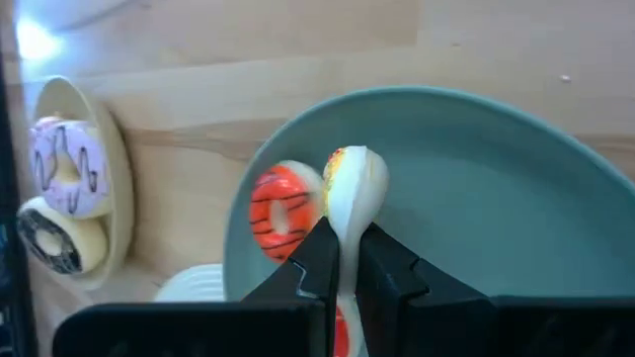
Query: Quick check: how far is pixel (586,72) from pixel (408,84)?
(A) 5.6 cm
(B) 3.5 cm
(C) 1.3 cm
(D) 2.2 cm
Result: A
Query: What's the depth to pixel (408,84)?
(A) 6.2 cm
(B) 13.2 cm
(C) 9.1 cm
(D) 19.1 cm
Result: B
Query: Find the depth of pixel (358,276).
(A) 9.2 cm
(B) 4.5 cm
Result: A
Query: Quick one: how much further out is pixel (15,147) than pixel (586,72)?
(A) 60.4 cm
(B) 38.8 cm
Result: B
